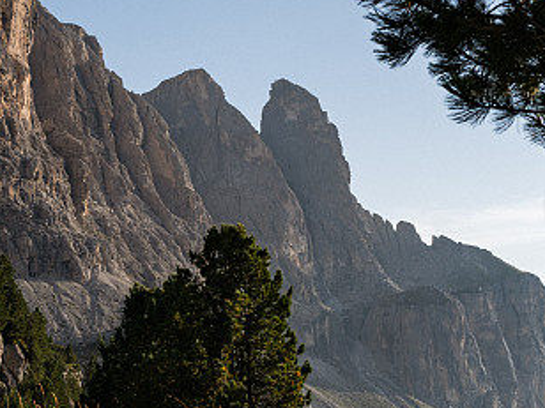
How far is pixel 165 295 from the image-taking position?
23.0 m

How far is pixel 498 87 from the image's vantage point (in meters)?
5.72

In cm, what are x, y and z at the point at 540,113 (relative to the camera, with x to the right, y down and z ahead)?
(240, -81, 580)

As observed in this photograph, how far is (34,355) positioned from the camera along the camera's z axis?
48.6 m

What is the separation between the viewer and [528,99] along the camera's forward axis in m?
5.81

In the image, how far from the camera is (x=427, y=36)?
5.48 m

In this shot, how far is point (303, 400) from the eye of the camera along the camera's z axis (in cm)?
1513

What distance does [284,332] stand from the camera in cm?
1623

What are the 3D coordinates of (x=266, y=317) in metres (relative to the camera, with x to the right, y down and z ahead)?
(-0.21, 2.84, 15.58)

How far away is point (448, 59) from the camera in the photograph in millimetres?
5638

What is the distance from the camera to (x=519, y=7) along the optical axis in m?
5.18

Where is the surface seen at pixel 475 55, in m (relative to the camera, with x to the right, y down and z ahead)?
(1.71, -1.27, 5.47)
